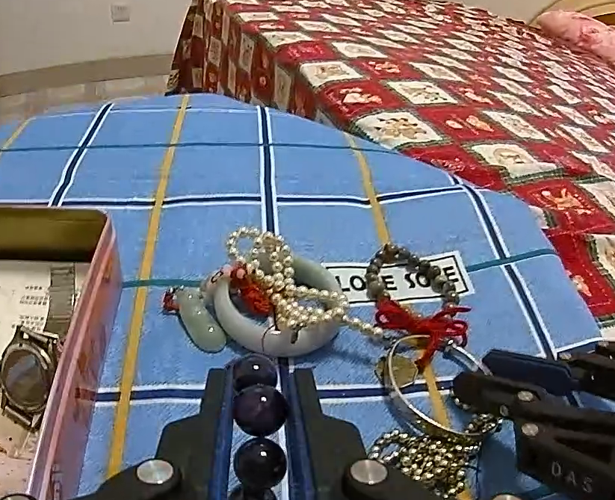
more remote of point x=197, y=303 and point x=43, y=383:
point x=197, y=303
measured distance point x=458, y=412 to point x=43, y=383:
20.1 centimeters
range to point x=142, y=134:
37.5 centimeters
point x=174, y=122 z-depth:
40.0 centimeters
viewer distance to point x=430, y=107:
56.3 centimeters
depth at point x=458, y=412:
21.8 centimeters
